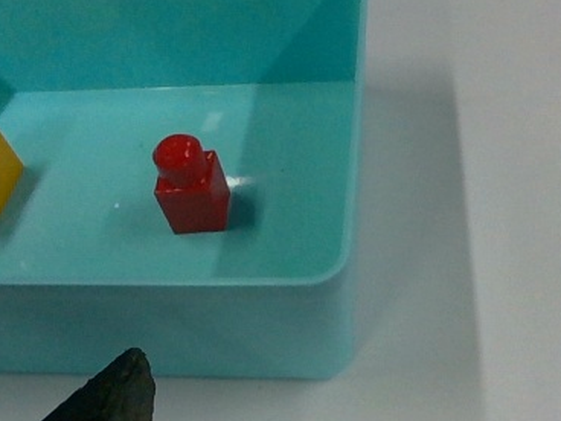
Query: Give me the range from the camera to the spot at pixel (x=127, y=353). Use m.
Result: Looks like 0.099 m.
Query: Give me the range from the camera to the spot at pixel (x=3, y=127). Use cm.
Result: 44.3 cm, roughly.
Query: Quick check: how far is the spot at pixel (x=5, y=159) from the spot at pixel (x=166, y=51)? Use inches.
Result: I'd say 4.8 in.
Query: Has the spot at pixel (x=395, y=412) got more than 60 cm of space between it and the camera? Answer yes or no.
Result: No
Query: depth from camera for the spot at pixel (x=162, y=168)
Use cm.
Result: About 32.8 cm from the camera.
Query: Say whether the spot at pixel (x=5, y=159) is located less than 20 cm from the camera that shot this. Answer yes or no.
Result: No
